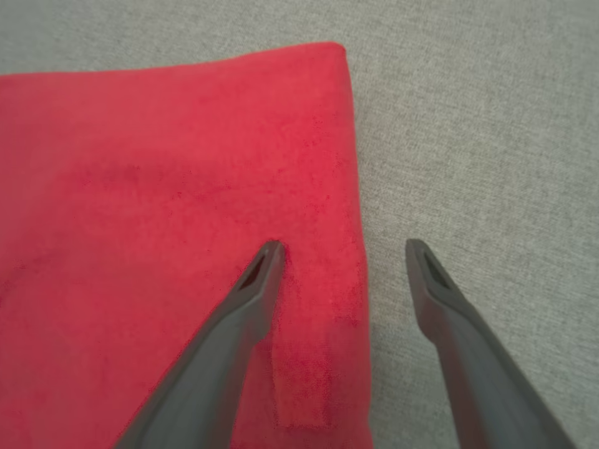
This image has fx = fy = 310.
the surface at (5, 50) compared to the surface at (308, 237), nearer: the surface at (308, 237)
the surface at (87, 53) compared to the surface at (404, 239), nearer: the surface at (404, 239)
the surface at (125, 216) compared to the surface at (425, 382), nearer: the surface at (425, 382)
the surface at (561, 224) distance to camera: 0.115 m
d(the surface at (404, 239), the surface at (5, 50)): 0.243 m
